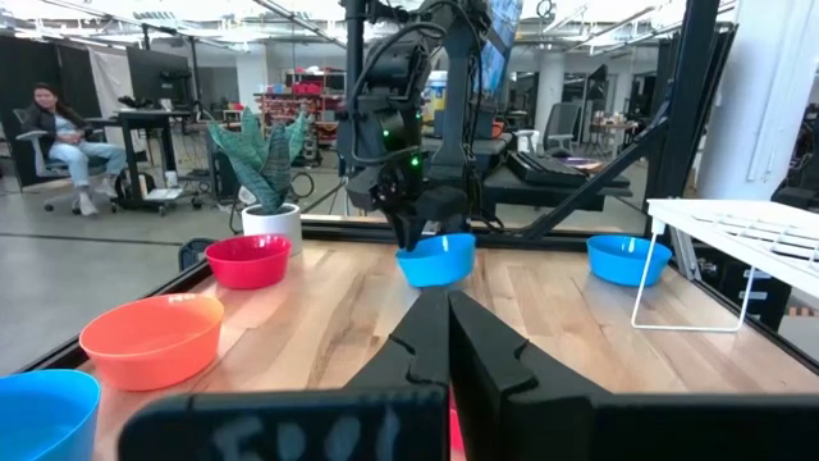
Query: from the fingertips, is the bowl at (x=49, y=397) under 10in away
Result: No
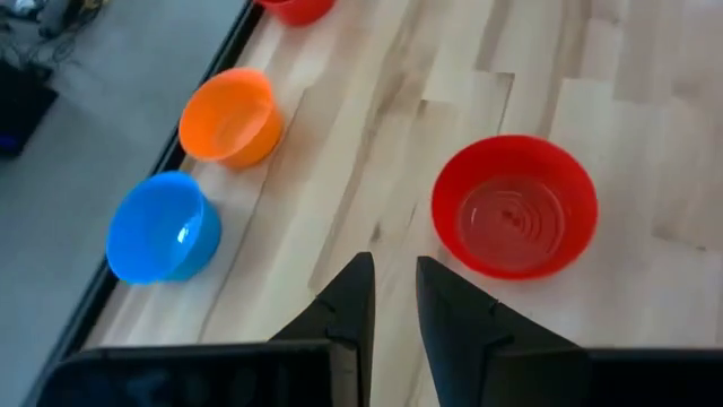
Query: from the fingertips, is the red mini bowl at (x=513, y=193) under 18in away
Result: Yes
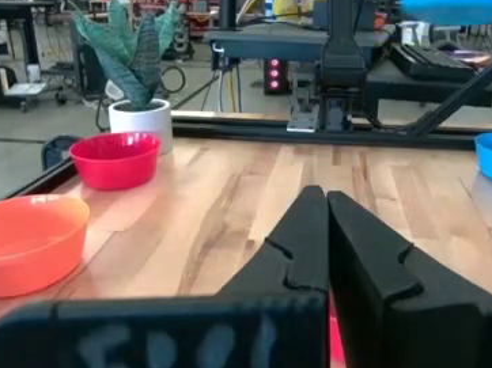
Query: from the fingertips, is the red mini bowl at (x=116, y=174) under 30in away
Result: Yes
